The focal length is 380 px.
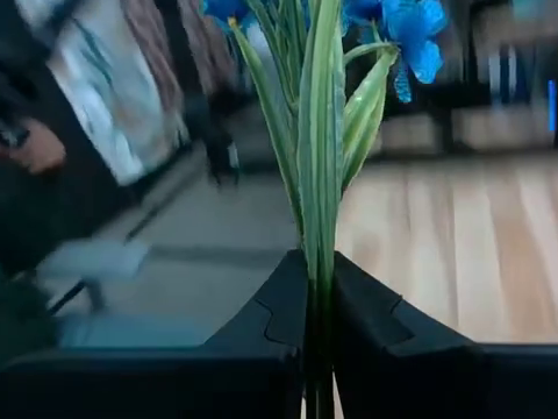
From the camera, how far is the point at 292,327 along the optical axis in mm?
64

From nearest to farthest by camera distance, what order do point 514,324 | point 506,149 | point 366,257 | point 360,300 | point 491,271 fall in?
point 360,300 → point 514,324 → point 491,271 → point 366,257 → point 506,149

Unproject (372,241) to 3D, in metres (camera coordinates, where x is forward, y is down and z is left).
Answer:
(0.502, 0.043, -0.125)

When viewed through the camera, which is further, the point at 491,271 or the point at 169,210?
the point at 169,210

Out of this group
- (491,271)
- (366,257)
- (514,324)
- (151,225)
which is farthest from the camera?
(151,225)

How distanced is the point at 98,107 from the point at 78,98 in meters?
0.151

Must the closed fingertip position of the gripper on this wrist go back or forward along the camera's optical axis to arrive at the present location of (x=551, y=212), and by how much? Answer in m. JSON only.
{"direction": "forward", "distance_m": 0.351}

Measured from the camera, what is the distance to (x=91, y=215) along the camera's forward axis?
251.6 centimetres

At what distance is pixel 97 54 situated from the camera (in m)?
2.552

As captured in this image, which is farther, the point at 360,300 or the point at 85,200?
the point at 85,200

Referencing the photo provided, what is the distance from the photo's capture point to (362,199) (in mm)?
592

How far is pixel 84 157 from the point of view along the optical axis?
245.8 centimetres

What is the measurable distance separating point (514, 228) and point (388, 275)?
0.552ft

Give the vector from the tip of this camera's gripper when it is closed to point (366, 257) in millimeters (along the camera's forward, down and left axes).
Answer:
(369, 44, -99)

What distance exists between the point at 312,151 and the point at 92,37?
295.7 cm

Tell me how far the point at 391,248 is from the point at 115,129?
8.476 feet

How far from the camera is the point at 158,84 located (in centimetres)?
309.4

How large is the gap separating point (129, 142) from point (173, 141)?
1.672ft

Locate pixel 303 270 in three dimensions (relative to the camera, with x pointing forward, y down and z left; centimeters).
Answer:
(9.0, 1.5, -0.6)

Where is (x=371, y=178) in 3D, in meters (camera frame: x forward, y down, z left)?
(0.641, -0.053, -0.158)

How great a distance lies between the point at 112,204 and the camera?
104.38 inches

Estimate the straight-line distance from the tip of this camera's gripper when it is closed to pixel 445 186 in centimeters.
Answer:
51.7

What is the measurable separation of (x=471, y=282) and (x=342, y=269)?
0.373 metres

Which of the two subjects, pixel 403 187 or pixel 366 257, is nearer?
pixel 366 257

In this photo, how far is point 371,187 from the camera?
24.24 inches

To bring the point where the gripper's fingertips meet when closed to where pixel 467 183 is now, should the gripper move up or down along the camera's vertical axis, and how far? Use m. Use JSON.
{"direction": "up", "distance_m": 0.057}

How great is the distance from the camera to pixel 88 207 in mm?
2496
